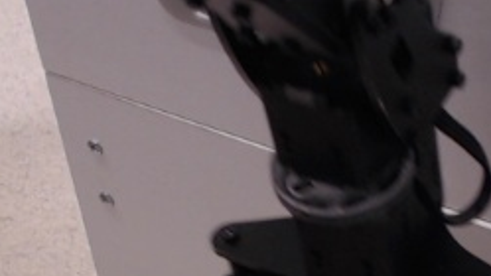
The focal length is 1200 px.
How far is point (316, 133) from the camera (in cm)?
30.8
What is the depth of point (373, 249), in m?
0.34
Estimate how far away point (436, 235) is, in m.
0.37
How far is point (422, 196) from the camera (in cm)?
35.8
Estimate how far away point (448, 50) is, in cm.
31.6
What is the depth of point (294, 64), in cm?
30.7
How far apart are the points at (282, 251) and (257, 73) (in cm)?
7.3
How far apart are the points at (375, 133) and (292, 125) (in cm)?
2.2
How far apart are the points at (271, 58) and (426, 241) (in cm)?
8.1
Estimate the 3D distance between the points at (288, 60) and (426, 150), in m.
0.06
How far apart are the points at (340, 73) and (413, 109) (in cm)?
2.1
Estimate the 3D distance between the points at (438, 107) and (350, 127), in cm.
3.3
